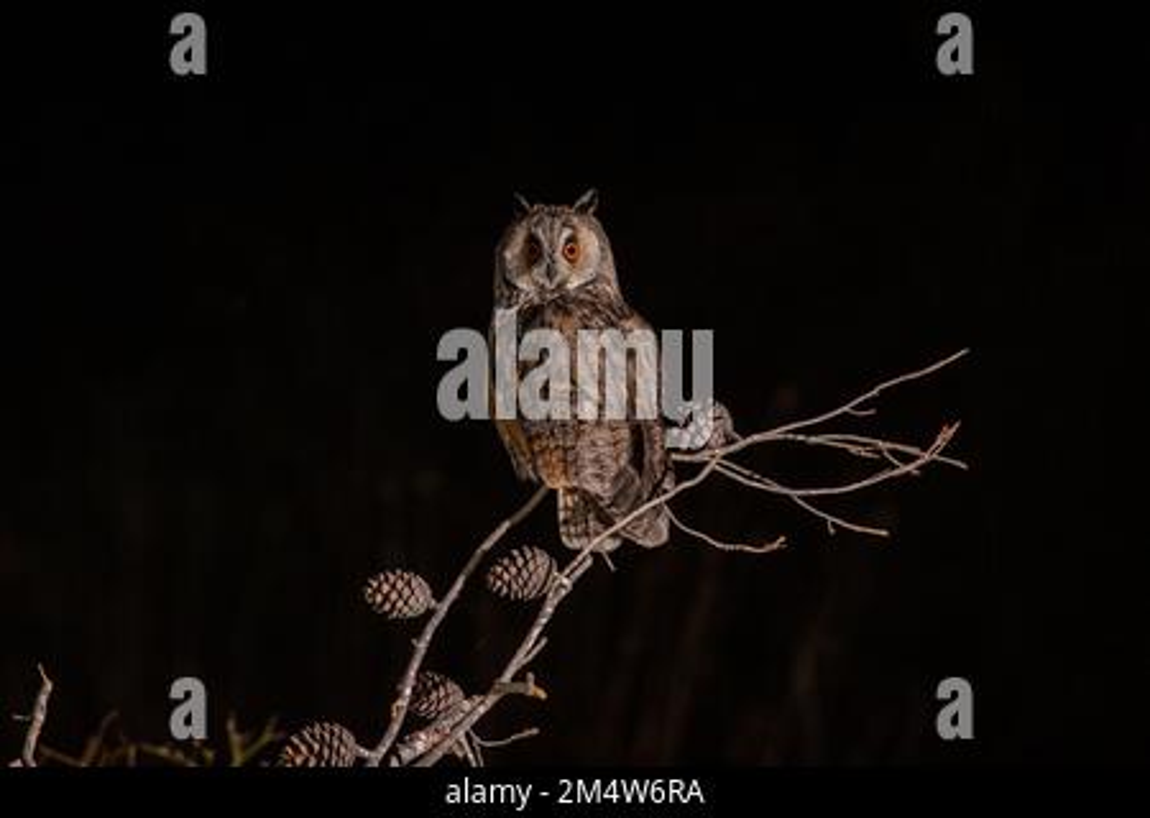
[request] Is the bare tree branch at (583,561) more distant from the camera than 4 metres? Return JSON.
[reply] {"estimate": false}
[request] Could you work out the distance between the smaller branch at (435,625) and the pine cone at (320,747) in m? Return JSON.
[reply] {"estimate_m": 0.15}
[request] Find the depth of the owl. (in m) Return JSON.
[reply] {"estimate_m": 2.88}
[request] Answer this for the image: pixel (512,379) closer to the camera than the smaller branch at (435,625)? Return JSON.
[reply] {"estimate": false}
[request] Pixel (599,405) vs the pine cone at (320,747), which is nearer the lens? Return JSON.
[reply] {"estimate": "pine cone at (320,747)"}
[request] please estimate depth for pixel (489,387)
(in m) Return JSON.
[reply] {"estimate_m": 2.91}
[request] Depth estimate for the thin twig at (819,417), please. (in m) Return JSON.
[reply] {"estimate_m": 2.40}
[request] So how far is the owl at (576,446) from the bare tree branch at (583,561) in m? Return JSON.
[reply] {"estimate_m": 0.44}
